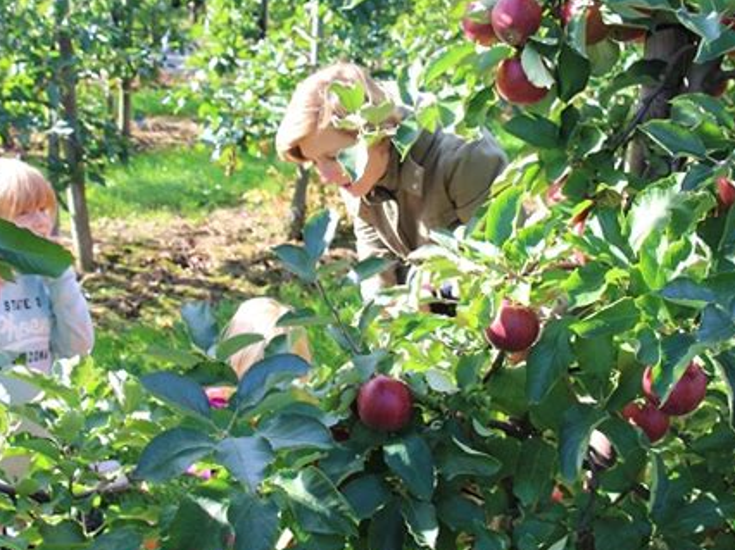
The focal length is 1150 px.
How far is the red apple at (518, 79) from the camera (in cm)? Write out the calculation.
Opposite edges: (501, 61), (538, 103)
Physical span ≈ 6.9 cm
Span in the image = √((538 − 501)² + (103 − 61)²) = 56 px
Distance from the camera = focal length × physical span ÷ span in the image = 1150 × 6.9 ÷ 56 = 141.7 cm
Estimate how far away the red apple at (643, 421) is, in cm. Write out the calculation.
Opposite edges: (629, 402), (665, 435)
Physical span ≈ 5.3 cm
Span in the image = √((665 − 629)² + (435 − 402)²) = 49 px
Distance from the camera = focal length × physical span ÷ span in the image = 1150 × 5.3 ÷ 49 = 124.4 cm
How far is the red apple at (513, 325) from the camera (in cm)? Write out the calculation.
Opposite edges: (486, 329), (540, 329)
Physical span ≈ 5.6 cm
Span in the image = 540 − 486 = 54 px
Distance from the camera = focal length × physical span ÷ span in the image = 1150 × 5.6 ÷ 54 = 119.3 cm
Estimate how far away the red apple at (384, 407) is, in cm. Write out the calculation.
Opposite edges: (384, 375), (384, 433)
Physical span ≈ 5.8 cm
Span in the image = 433 − 375 = 58 px
Distance from the camera = focal length × physical span ÷ span in the image = 1150 × 5.8 ÷ 58 = 115.0 cm
